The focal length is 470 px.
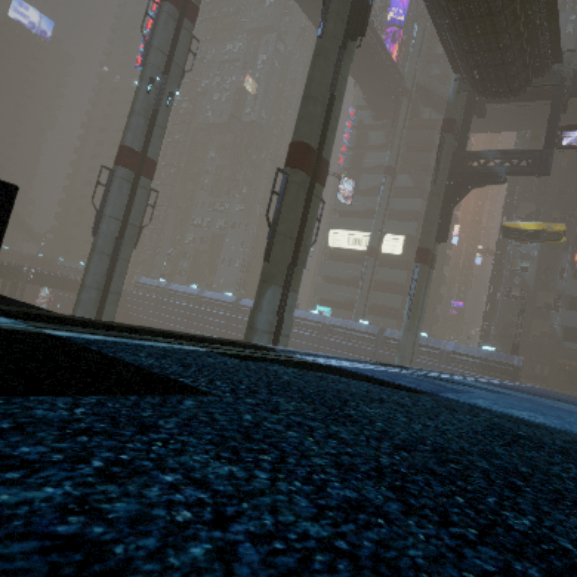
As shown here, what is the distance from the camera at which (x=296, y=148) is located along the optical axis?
1757cm

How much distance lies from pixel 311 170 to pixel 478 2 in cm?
1116

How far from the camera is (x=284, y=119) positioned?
76.5m

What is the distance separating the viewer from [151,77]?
23668 mm

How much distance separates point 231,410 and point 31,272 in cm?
6114

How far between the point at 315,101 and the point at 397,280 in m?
41.2

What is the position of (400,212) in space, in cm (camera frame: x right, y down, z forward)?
(1408, -968, 5917)

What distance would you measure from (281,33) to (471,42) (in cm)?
6393

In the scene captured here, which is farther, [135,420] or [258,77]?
[258,77]

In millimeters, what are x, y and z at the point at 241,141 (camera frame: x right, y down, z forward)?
(-7474, -23704, 75081)

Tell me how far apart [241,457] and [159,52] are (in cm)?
2667

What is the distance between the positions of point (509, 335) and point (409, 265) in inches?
557

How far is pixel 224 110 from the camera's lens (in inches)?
3041

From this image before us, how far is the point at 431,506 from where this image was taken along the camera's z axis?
1.27 meters

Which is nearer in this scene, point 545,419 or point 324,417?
point 324,417

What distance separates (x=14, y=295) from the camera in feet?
177

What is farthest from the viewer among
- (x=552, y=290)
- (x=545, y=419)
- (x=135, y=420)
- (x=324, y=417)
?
(x=552, y=290)

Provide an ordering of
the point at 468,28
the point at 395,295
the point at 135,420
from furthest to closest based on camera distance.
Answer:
the point at 395,295 > the point at 468,28 > the point at 135,420

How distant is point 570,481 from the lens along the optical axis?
2.04 meters

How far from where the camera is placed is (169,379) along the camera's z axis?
2254 mm

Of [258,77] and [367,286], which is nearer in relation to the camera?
[367,286]

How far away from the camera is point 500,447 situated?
8.26 feet

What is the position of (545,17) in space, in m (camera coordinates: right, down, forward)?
(12.46, -13.20, 22.33)
